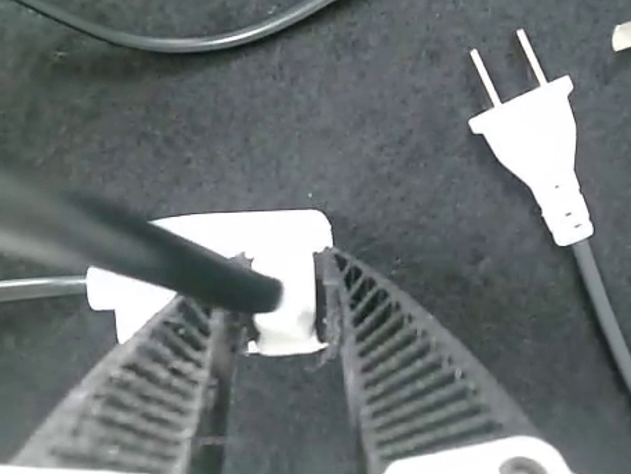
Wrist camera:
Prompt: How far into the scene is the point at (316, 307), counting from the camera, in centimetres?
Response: about 12.5 cm

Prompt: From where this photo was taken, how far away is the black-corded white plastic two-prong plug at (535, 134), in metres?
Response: about 0.152 m

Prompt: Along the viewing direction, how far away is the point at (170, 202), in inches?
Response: about 6.4 in

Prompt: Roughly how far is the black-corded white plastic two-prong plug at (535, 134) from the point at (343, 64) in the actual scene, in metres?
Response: about 0.052 m

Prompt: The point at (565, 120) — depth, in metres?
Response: about 0.151 m

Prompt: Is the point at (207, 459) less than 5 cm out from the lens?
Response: no

